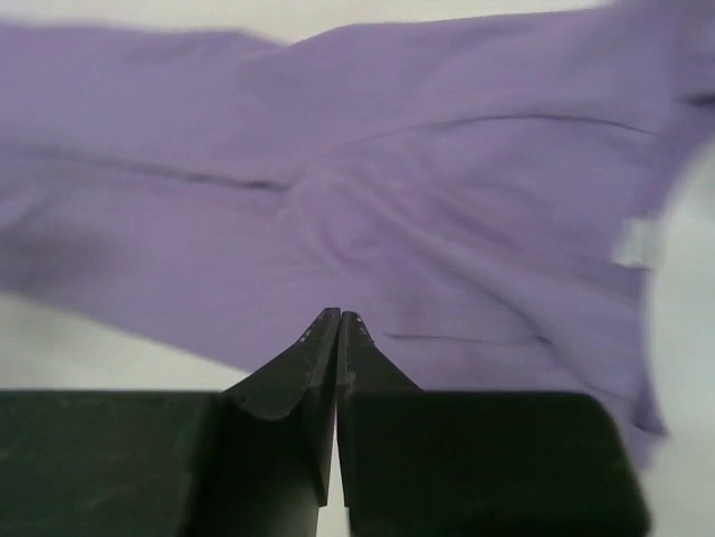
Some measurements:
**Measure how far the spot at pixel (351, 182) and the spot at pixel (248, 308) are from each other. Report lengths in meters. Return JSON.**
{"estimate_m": 0.114}

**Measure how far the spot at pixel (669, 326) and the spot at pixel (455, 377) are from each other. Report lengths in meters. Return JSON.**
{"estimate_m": 0.116}

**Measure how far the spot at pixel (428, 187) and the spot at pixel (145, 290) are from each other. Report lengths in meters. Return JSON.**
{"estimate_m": 0.234}

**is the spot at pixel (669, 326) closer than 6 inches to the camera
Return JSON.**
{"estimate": false}

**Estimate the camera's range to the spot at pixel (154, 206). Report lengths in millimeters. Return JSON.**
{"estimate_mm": 338}

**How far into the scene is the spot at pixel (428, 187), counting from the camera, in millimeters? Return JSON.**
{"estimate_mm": 258}

